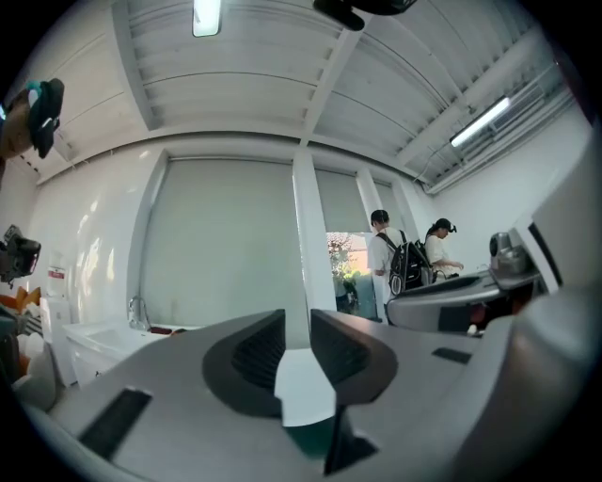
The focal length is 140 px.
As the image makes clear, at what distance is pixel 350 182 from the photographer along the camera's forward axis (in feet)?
5.947

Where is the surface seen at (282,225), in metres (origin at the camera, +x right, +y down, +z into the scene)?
(-0.178, -0.150, 1.341)

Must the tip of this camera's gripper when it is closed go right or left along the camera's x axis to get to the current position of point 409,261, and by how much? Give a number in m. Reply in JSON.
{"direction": "right", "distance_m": 0.825}

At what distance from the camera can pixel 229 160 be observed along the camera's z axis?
1.314 metres

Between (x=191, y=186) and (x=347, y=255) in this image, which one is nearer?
(x=191, y=186)

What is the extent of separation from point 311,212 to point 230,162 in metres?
1.027

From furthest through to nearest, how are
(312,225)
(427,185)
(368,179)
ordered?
1. (427,185)
2. (368,179)
3. (312,225)

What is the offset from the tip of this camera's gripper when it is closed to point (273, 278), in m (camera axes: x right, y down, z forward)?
(-0.250, 0.268, 1.079)

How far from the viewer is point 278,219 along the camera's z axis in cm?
134.2

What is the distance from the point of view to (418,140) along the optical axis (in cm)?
146.8

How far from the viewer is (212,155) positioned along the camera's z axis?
1.238m

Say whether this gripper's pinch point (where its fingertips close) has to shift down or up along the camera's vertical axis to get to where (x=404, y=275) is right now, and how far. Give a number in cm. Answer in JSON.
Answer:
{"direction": "down", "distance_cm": 20.1}

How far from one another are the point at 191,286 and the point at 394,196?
2.947 metres

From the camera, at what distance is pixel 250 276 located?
1127 mm

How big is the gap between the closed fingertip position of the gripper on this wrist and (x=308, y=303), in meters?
1.224

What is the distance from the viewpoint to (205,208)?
112.3 centimetres

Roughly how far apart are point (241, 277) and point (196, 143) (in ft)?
4.579

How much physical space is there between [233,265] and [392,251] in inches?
51.50

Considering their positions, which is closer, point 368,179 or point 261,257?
point 261,257

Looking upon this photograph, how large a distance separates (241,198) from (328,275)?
108.6 cm

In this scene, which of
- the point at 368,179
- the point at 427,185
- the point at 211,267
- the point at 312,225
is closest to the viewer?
the point at 211,267

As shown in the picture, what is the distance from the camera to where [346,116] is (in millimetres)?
1280

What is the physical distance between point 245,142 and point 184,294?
1.517m

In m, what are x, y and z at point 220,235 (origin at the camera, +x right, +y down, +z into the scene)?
(-0.691, -0.046, 1.118)

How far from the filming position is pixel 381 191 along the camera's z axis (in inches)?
79.00

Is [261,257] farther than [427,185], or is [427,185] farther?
[427,185]

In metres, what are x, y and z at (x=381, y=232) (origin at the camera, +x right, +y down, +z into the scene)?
(0.712, -0.081, 1.160)
